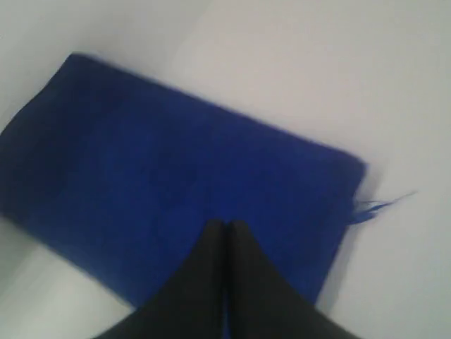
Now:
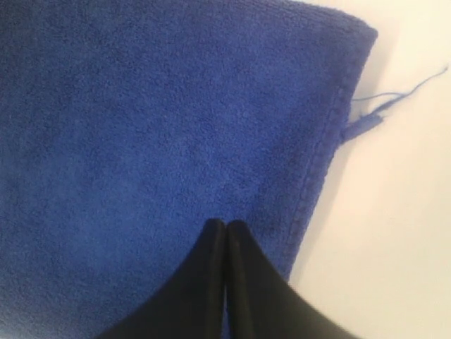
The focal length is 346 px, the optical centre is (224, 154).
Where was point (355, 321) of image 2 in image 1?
out of view
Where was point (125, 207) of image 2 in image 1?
hidden
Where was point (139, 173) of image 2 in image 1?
hidden
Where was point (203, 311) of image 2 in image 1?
on the gripper
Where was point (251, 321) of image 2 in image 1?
on the gripper
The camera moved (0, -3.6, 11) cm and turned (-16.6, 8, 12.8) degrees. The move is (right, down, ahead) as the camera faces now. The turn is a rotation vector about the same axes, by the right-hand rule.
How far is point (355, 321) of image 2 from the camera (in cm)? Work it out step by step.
Match in image 1: out of view, so can't triangulate
Estimated depth: about 15.4 cm
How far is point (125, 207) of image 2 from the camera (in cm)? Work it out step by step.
Match in image 1: hidden, so can't triangulate
Estimated depth: about 14.9 cm
